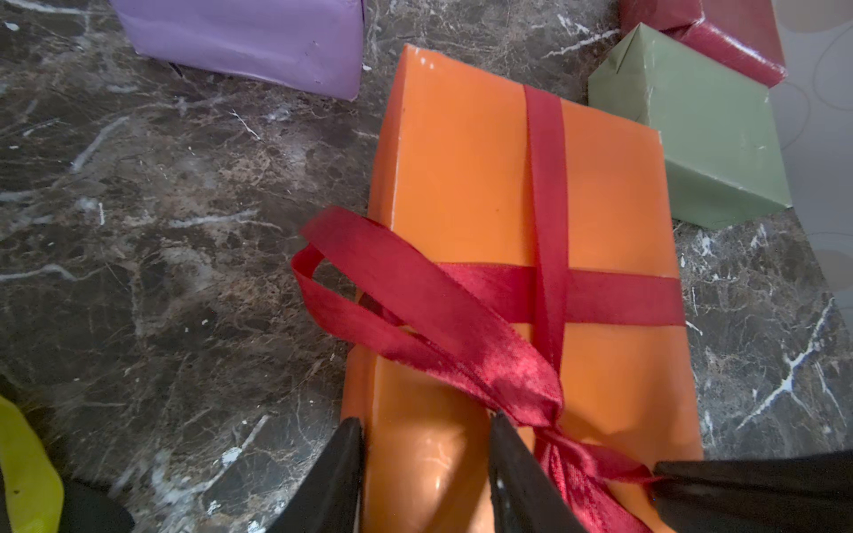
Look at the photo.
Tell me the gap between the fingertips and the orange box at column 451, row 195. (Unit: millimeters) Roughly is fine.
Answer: 77 mm
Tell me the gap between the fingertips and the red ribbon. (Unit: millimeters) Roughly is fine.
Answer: 41 mm
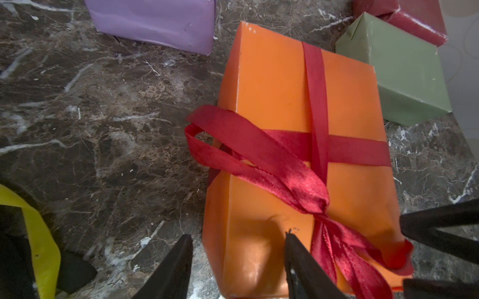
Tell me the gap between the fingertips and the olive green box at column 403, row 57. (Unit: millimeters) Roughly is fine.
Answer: 370 mm
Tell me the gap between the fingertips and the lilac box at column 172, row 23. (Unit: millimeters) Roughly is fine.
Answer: 224 mm
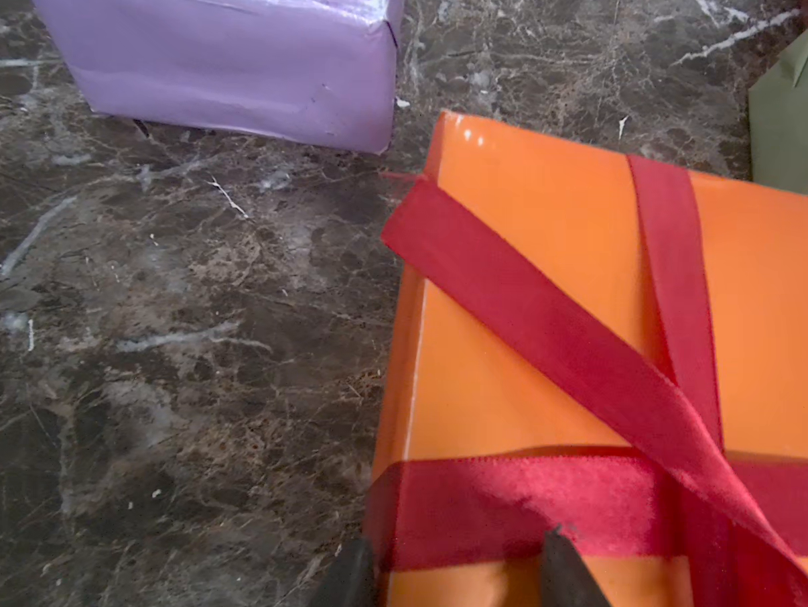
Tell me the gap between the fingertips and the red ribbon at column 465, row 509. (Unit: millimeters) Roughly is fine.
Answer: 13 mm
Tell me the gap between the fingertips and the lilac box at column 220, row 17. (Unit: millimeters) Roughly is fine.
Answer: 186 mm
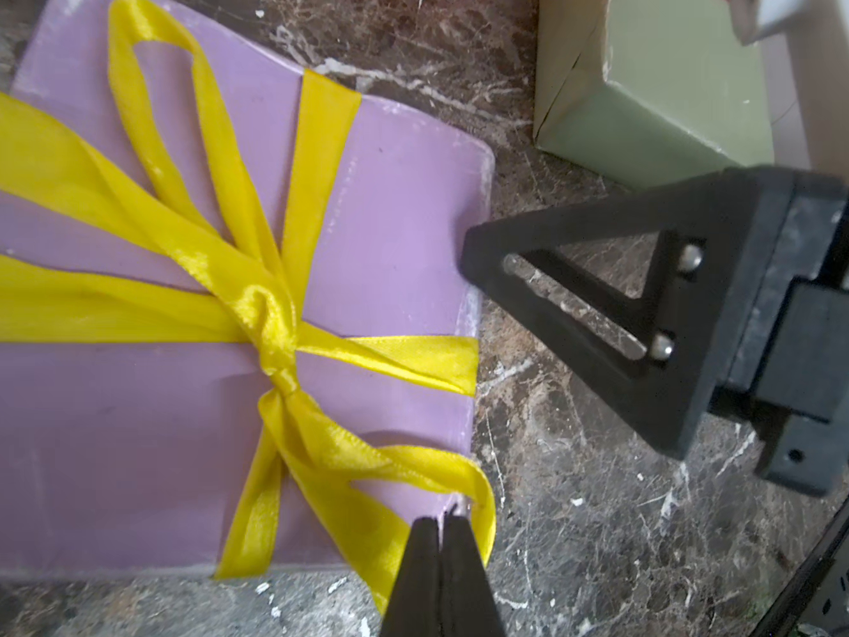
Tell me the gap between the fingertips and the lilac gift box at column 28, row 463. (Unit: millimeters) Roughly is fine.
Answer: 84 mm
